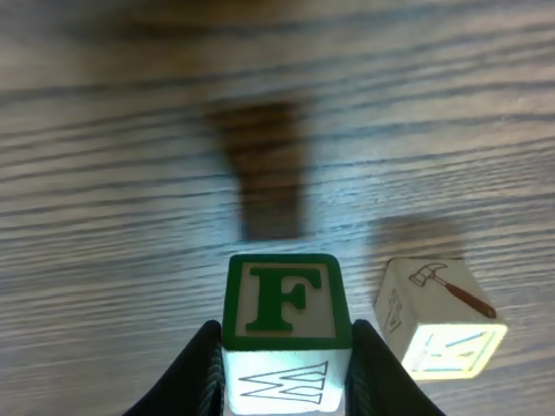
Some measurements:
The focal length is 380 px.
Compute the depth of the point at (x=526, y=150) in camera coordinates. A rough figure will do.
Close to 4 in.
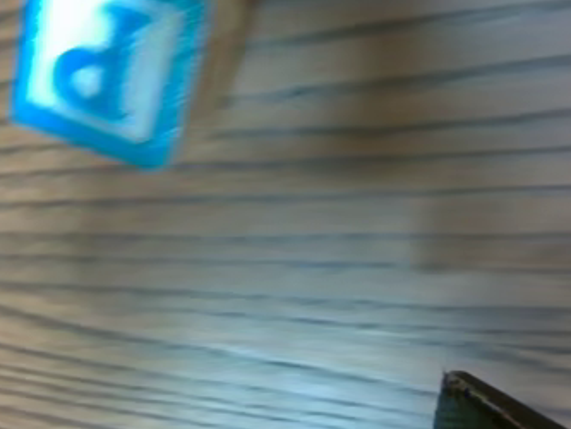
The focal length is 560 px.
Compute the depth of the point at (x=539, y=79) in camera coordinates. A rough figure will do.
Close to 4 in.
